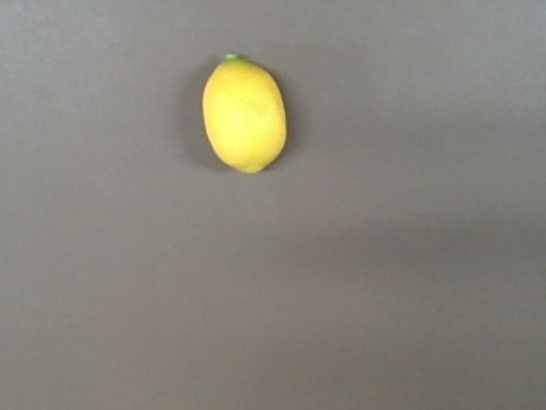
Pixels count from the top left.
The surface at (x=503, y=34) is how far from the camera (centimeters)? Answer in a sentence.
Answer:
It's about 56.8 cm away.
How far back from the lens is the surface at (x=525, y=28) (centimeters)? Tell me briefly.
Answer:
About 56.9 cm from the camera.
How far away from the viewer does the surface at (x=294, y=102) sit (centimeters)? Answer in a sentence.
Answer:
I'd say 56.4 cm.
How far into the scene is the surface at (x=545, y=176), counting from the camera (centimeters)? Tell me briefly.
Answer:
Approximately 59.4 cm.
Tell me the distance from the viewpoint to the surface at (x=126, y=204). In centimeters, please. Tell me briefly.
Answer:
Maybe 56.6 cm.
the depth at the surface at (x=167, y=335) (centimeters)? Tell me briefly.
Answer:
Somewhere near 59.1 cm.
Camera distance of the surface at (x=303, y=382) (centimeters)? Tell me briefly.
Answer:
Depth: 61.0 cm.
